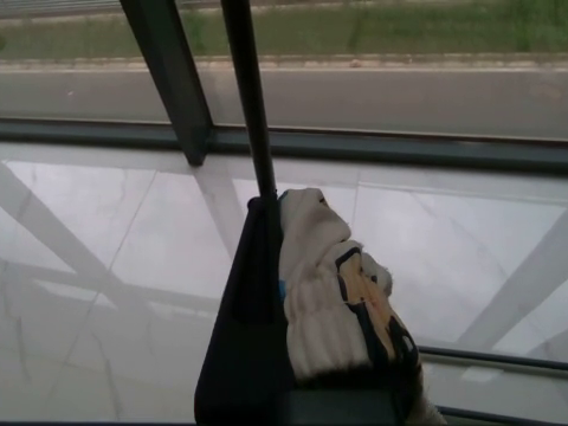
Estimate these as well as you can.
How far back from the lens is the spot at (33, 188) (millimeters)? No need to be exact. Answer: 1485 mm
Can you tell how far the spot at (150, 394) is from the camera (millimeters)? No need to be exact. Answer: 1034 mm
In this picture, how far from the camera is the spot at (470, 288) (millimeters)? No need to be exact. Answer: 1144 mm
